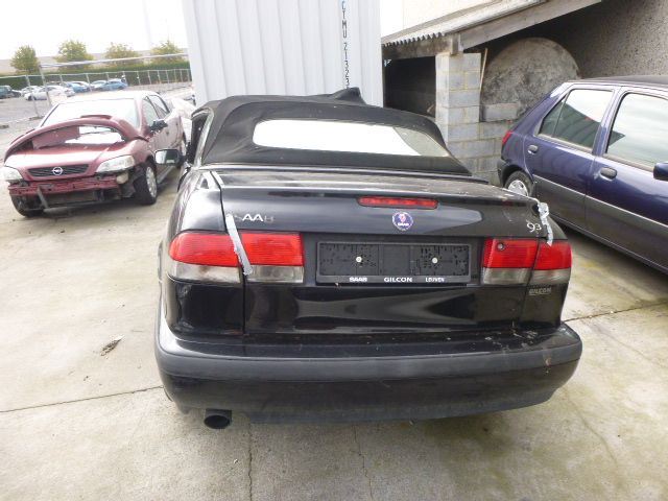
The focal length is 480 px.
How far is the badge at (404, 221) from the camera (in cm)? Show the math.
Opposite edges: (392, 221), (413, 221)
True size ~ 7.2 cm
Size in pixels = 413 - 392 = 21 px
Depth = focal length * true size / size in pixels = 480 * 7.2 / 21 = 164.6 cm
